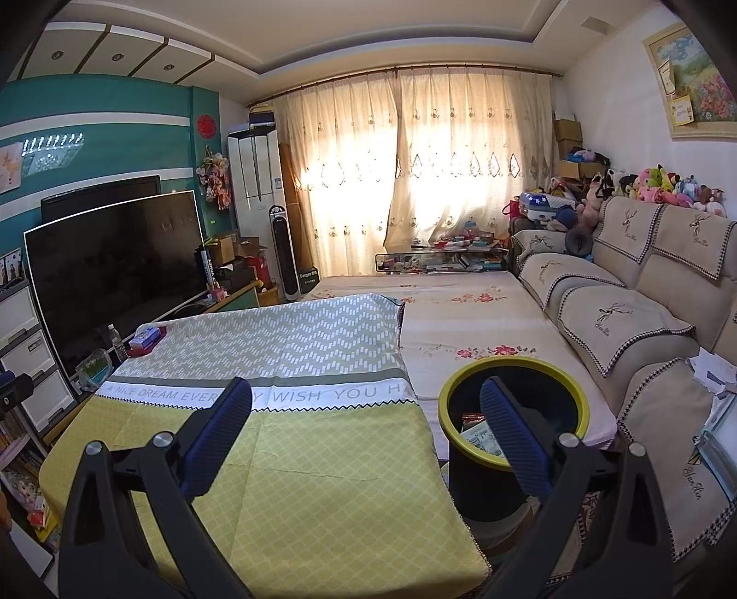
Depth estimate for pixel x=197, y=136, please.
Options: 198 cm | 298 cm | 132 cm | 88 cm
198 cm
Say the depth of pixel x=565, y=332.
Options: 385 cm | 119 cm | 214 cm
119 cm
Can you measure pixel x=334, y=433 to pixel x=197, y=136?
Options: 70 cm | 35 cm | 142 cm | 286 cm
286 cm
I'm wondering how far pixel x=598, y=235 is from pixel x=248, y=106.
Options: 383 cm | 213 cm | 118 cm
383 cm
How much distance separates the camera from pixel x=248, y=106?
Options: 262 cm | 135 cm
262 cm
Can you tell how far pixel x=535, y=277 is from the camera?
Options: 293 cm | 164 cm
164 cm
